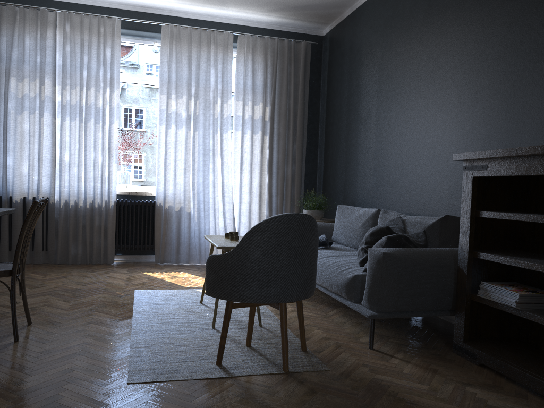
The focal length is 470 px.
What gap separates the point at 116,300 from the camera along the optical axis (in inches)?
146

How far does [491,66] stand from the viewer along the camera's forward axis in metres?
3.14

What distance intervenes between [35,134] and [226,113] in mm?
2125

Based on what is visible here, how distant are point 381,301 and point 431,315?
34 cm

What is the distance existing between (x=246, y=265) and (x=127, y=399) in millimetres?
790

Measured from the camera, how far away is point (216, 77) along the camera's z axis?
18.3 ft

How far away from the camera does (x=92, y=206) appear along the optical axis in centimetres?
533

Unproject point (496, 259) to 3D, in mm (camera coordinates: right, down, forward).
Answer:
(1195, 255, 2507)

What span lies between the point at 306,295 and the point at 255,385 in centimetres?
53

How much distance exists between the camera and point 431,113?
3.77 m

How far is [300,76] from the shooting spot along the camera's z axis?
5851mm

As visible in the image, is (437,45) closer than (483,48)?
No

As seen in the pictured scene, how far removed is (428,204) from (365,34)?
2.18m

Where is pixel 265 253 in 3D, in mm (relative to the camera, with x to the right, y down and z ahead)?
(-30, 203, 2300)

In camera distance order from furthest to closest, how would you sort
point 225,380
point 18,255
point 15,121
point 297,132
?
point 297,132 → point 15,121 → point 18,255 → point 225,380

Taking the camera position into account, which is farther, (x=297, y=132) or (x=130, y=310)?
(x=297, y=132)

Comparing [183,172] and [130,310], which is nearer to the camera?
[130,310]

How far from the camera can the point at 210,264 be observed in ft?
7.96

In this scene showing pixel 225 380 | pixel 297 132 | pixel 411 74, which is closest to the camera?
pixel 225 380

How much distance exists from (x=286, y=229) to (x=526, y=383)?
1.36 m

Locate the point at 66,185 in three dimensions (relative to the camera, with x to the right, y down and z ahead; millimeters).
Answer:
(-2293, -288, 5248)

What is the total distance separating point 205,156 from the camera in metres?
5.58

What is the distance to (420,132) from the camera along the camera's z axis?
12.9 ft
